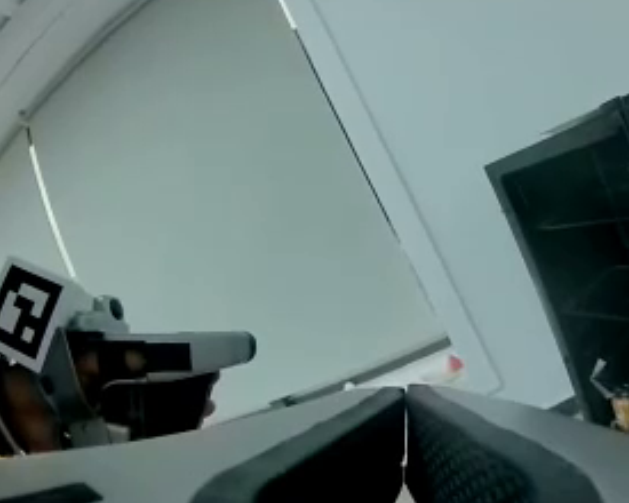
Measured from the camera, is the point at 293,245 farther than the point at 371,8? Write 1 for yes and 0 for no. -> 1
What's the camera's distance to the point at 598,369? A rough figure will do. -> Its depth is about 63cm.
How far away does the point at 476,252 sit from the point where this was shot? A rough figure will do. -> Depth: 105cm.
So how far is the point at 598,369 from the point at 588,10? A rough figure will do. -> I'd say 114cm.
For this image, determine the depth of the point at 287,238. A rough figure will do. -> Close to 144cm.
